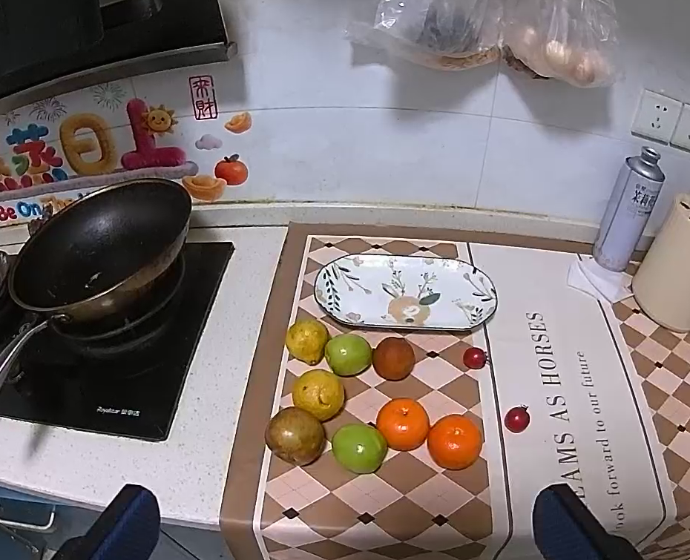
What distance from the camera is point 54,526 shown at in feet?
1.708

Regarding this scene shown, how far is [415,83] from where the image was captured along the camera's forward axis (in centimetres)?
68.4

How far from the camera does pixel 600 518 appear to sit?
43.4 cm

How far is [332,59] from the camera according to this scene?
0.666 m

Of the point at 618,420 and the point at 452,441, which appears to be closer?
the point at 452,441

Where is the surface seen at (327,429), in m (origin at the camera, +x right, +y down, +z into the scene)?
(-0.022, 0.184, 0.542)

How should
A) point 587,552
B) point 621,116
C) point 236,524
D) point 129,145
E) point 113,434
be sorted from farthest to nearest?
point 129,145 > point 621,116 > point 113,434 > point 236,524 > point 587,552

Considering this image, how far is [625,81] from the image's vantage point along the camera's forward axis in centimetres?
62.1

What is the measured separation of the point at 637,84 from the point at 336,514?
2.674 feet

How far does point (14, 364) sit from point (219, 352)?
14.53 inches

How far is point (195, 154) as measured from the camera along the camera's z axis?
78.9 centimetres

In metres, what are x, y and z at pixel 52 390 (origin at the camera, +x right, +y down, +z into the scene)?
(-0.452, 0.152, 0.580)

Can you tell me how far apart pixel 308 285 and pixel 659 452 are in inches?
23.71

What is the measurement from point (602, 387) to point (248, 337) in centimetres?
53.4

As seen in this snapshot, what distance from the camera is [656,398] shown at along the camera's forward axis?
0.561 meters

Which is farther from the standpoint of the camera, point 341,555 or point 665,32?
point 665,32

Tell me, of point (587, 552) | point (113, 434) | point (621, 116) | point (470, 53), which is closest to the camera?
point (587, 552)

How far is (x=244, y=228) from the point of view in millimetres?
871

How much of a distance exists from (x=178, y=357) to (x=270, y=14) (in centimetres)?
54.1

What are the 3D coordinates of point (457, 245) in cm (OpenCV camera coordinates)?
(20.6, -6.8, 82.3)

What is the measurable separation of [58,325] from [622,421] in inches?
32.21

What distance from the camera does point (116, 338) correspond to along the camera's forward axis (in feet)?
2.072

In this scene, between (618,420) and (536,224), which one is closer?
(618,420)
